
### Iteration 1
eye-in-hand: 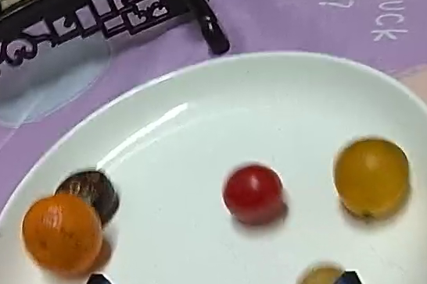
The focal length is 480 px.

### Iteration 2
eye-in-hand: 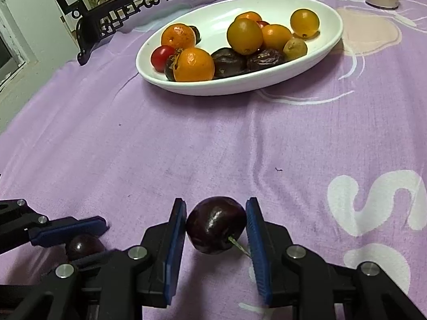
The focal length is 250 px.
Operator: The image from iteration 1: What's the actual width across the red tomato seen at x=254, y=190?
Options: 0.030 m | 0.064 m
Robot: 0.030 m
